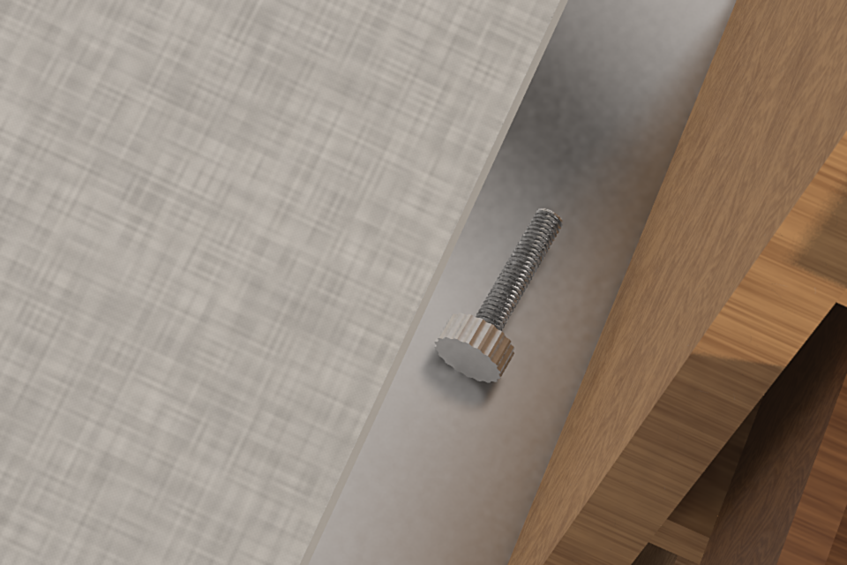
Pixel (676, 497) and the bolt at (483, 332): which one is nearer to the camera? Comparing pixel (676, 497) and the bolt at (483, 332), the smaller distance from the camera belongs to pixel (676, 497).
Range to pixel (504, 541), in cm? Pixel (504, 541) is at a depth of 84.0 centimetres.
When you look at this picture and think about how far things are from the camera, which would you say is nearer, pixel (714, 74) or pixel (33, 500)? The nearer to the camera, of pixel (714, 74) and pixel (33, 500), is pixel (714, 74).
